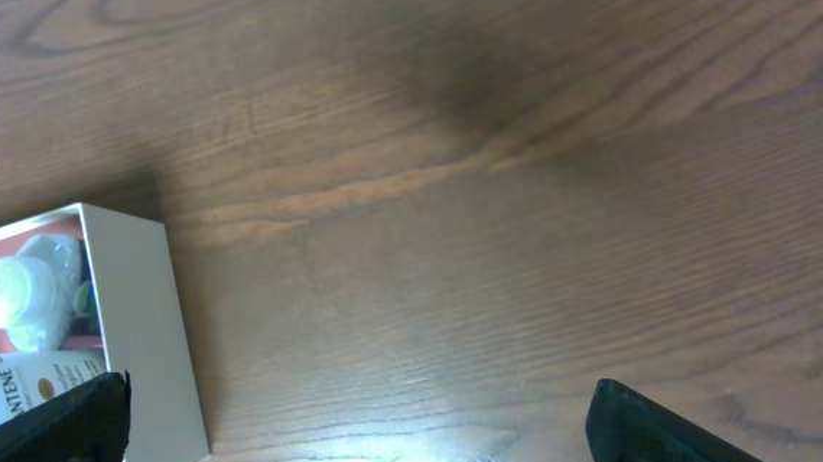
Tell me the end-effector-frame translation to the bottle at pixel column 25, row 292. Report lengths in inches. left: 7.4 in, down: 2.5 in, forward: 6.1 in
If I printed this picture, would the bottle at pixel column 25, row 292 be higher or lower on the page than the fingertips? higher
